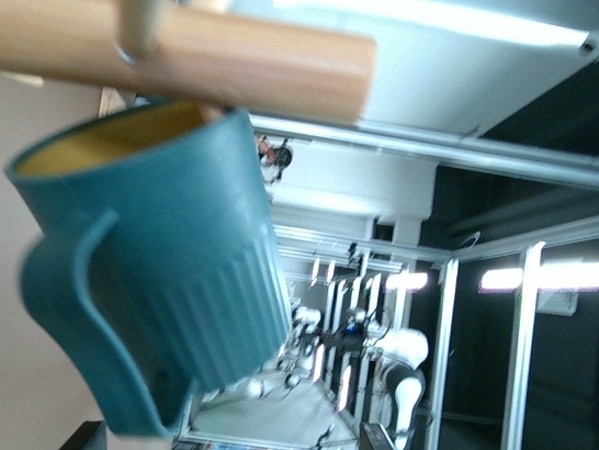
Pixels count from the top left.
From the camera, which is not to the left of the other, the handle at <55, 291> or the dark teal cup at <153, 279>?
the dark teal cup
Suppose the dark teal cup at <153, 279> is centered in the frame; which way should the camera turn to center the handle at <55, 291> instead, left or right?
left
